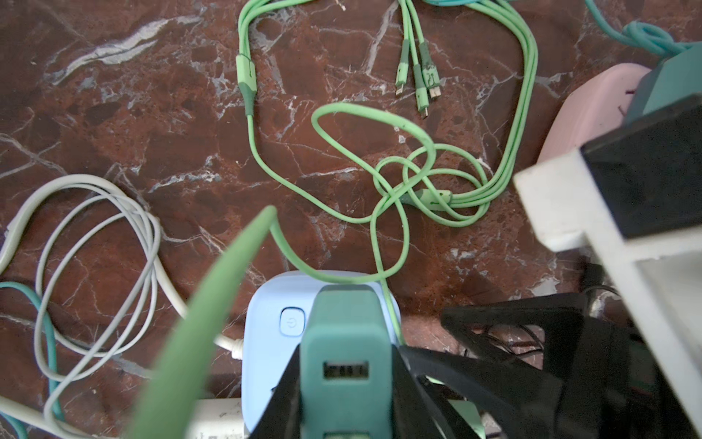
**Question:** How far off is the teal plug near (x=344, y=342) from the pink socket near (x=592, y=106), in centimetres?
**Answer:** 21.0

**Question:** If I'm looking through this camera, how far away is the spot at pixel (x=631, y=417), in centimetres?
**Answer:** 7.6

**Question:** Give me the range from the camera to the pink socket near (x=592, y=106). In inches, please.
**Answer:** 6.3

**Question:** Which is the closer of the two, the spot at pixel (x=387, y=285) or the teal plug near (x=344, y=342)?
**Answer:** teal plug near (x=344, y=342)

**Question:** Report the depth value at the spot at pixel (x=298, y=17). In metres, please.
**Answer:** 0.196

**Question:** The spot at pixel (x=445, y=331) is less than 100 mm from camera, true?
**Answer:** No.

